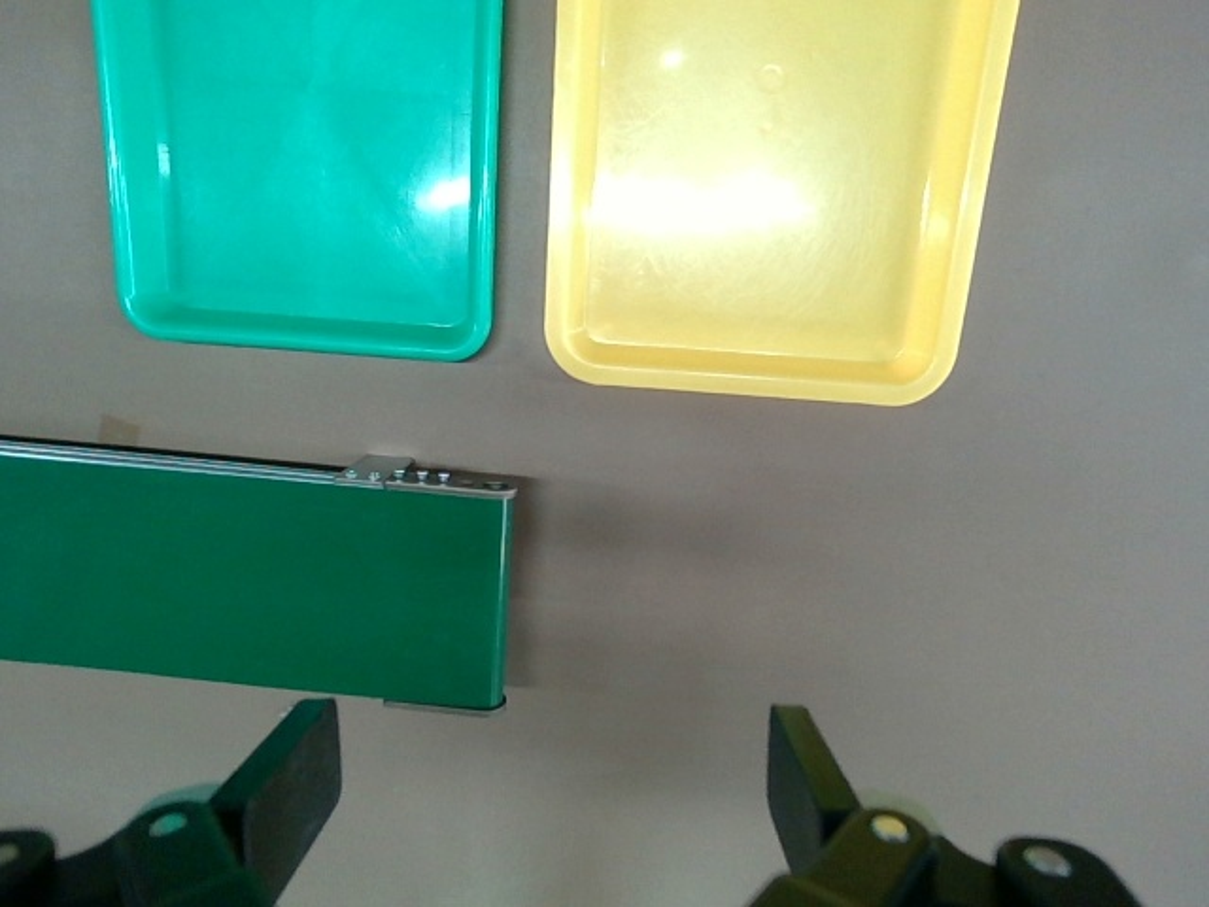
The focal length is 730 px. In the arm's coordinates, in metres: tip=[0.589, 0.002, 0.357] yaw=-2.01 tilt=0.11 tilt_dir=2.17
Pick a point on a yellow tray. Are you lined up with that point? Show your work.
Yellow tray: at (775, 161)
Going straight down, the gripper lands at: (616, 435)
Offset right in the image ~ 0.105 m
Offset up in the image ~ 0.179 m
Image right, in the arm's axes = (cos(yaw), sin(yaw)) = (cos(-2.01), sin(-2.01)) = (-0.425, -0.905)
Image up, in the arm's axes = (-sin(yaw), cos(yaw)) = (0.905, -0.425)
Move = offset right * image right + offset up * image up = 0.105 * (-0.425, -0.905) + 0.179 * (0.905, -0.425) = (0.117, -0.171) m
Target = tip + move = (0.589, 0.002) + (0.117, -0.171) = (0.706, -0.169) m
Distance to move = sqrt(0.117**2 + (-0.171)**2) = 0.207 m
Lined up (within 0.02 m)? 0.207 >= 0.02, so no
